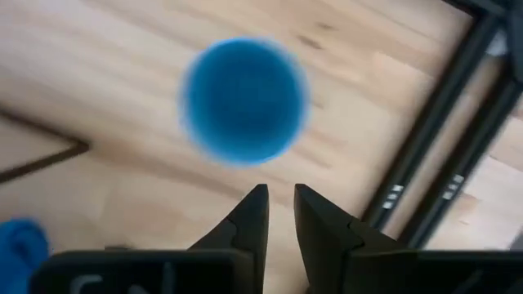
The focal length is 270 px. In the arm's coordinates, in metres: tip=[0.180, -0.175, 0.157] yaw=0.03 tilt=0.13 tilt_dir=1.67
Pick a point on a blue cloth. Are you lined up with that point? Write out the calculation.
Blue cloth: pixel (24, 252)
Where the gripper would land: (276, 150)
Offset right in the image: about -0.269 m
Offset up in the image: about -0.134 m
Image right, in the arm's axes = (cos(yaw), sin(yaw)) = (cos(0.03), sin(0.03)) = (1.000, 0.030)
Image up, in the arm's axes = (-sin(yaw), cos(yaw)) = (-0.030, 1.000)
Move = offset right * image right + offset up * image up = -0.269 * (1.000, 0.030) + (-0.134) * (-0.030, 1.000) = (-0.265, -0.142) m
Goal = tip + move = (0.180, -0.175) + (-0.265, -0.142) = (-0.085, -0.317) m
Length of the move = sqrt((-0.265)^2 + (-0.142)^2) = 0.301 m
Lined up (within 0.02 m)? 0.301 >= 0.02, so no
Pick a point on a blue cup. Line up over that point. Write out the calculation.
Blue cup: pixel (243, 99)
Where the gripper would land: (276, 150)
Offset right in the image: about -0.024 m
Offset up in the image: about 0.034 m
Image right, in the arm's axes = (cos(yaw), sin(yaw)) = (cos(0.03), sin(0.03)) = (1.000, 0.030)
Image up, in the arm's axes = (-sin(yaw), cos(yaw)) = (-0.030, 1.000)
Move = offset right * image right + offset up * image up = -0.024 * (1.000, 0.030) + 0.034 * (-0.030, 1.000) = (-0.025, 0.033) m
Goal = tip + move = (0.180, -0.175) + (-0.025, 0.033) = (0.155, -0.142) m
Length of the move = sqrt((-0.025)^2 + 0.033^2) = 0.041 m
Lined up before the move (within 0.02 m)? 0.041 >= 0.02, so no
